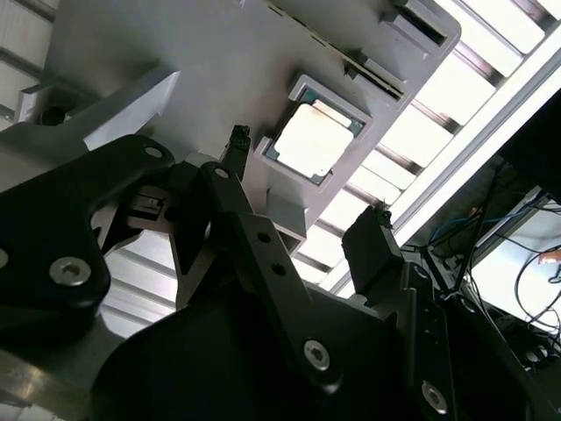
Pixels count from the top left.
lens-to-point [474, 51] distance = 8.8 inches
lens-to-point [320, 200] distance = 10.8 inches
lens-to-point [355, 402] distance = 2.5 inches
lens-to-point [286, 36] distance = 8.4 inches
